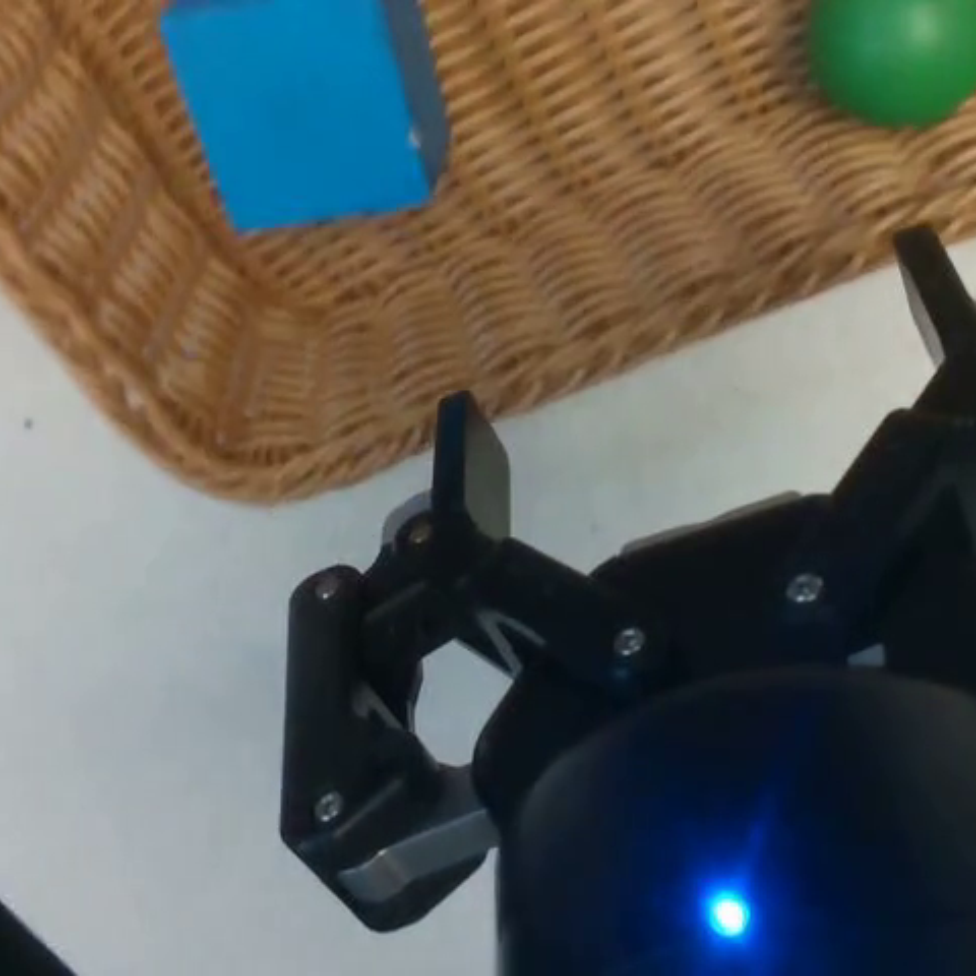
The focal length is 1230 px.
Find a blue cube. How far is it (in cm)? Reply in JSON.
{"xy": [316, 102], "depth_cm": 27.5}
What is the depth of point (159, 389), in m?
0.33
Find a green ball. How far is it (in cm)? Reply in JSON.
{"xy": [897, 62], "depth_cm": 28.2}
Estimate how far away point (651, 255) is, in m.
0.32
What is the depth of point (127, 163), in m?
0.33
